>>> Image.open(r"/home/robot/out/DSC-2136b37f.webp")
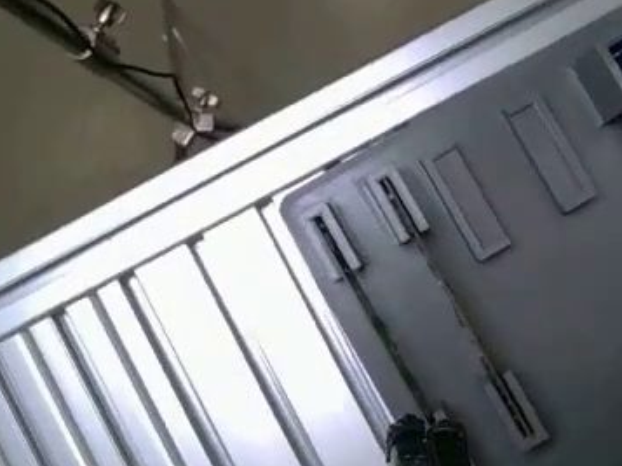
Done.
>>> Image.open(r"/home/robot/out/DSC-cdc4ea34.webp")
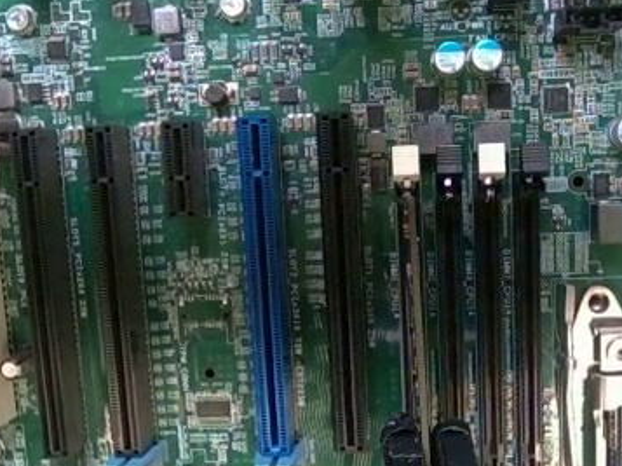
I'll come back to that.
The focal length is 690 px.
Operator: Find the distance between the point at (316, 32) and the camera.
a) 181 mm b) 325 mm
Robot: a
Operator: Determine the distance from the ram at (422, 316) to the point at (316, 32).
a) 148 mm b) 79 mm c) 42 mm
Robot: b
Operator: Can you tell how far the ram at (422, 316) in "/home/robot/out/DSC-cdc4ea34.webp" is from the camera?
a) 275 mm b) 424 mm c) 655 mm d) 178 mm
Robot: d
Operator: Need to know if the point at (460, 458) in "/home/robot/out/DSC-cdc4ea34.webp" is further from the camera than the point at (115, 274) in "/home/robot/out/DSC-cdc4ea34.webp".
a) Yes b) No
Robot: b
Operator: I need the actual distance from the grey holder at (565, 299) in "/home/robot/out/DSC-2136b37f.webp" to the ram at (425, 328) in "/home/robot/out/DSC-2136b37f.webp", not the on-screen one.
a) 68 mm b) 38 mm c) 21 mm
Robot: a
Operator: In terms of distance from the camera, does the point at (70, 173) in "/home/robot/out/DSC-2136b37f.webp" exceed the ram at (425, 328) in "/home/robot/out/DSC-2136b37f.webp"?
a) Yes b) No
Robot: a
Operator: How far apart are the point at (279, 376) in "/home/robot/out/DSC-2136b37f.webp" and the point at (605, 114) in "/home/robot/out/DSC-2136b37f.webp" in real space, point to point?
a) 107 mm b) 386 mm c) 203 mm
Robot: c
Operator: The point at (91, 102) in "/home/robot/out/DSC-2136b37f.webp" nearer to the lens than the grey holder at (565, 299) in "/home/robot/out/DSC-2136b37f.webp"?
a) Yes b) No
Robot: b
